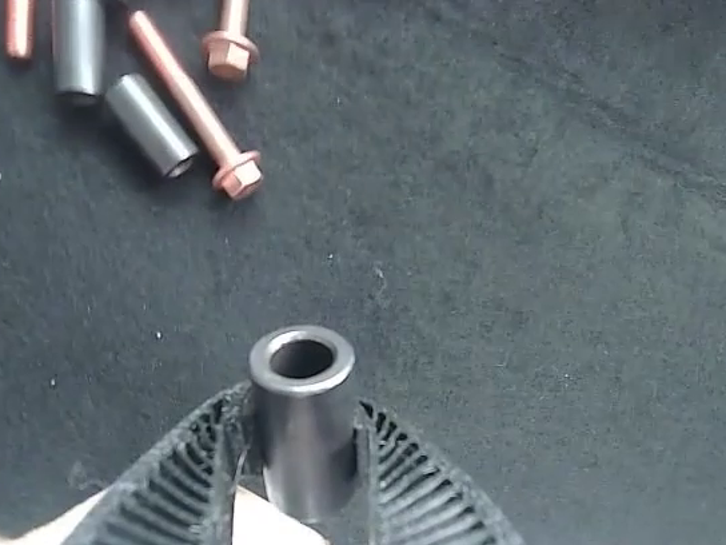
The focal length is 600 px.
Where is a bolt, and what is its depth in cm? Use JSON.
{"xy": [195, 112], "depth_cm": 23.0}
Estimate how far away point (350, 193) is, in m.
0.242
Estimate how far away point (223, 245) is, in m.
0.235
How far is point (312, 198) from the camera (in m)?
0.240
